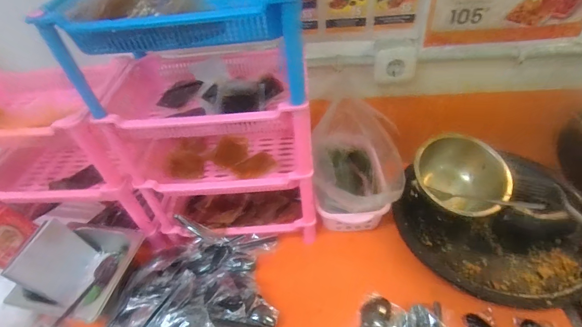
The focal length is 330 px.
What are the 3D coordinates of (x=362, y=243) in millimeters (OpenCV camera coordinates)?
(142, 159, 648)

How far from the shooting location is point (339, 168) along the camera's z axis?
2.291ft

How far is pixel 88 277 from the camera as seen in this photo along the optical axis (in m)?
0.593

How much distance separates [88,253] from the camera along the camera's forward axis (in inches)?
23.24

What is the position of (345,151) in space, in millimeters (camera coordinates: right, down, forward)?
(123, -27, 727)

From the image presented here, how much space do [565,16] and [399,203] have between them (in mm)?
441

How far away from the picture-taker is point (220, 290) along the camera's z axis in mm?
501

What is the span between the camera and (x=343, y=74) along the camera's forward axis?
0.682 meters

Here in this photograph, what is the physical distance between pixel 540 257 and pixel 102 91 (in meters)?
0.753

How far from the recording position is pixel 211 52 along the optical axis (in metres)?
0.560

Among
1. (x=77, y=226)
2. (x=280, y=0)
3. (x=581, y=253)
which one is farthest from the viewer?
(x=77, y=226)

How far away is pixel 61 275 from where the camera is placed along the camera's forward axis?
1.836ft

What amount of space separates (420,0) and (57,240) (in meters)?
0.751

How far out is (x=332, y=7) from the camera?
1.948 feet

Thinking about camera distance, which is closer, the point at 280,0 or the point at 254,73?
the point at 280,0

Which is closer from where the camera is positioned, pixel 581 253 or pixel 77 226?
pixel 581 253

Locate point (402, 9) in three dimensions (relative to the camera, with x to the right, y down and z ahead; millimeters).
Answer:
(202, -279, 590)

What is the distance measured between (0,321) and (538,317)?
33.78 inches

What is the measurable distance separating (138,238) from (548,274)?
2.248 ft

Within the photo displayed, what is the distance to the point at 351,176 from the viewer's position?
70.3cm

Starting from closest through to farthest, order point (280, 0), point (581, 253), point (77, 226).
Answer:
point (280, 0) < point (581, 253) < point (77, 226)

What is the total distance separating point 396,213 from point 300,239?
7.71 inches
